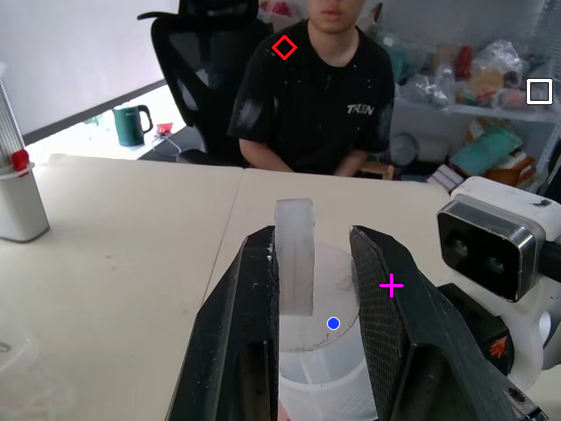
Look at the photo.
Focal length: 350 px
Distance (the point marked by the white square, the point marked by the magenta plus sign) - 170.0 centimeters
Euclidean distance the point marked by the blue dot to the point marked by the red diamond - 85.8 centimeters
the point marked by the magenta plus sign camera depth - 6.9 centimeters
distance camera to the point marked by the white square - 135.2 centimeters
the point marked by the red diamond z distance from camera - 83.8 centimeters
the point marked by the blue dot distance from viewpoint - 10.0 centimeters
